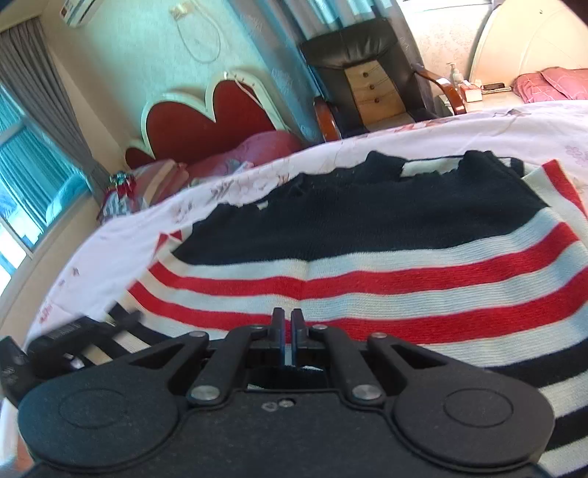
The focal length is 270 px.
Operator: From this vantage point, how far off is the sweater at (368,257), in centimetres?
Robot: About 19 cm
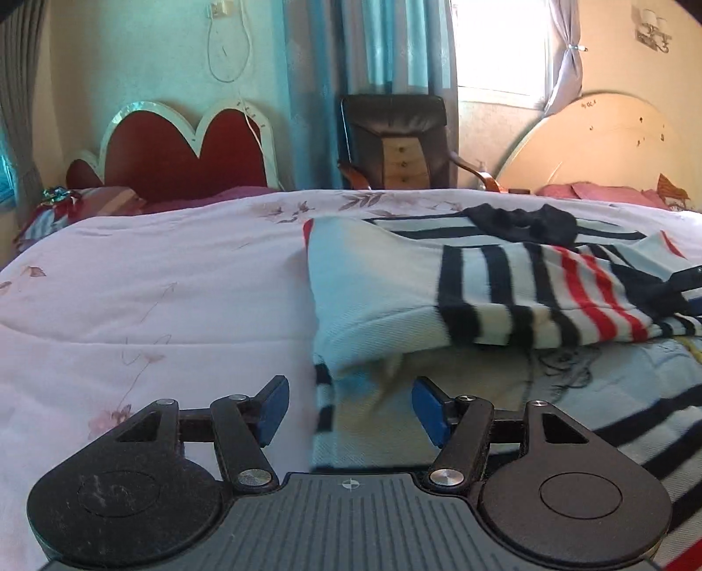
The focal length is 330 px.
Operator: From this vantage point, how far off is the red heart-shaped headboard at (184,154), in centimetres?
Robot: About 135 cm
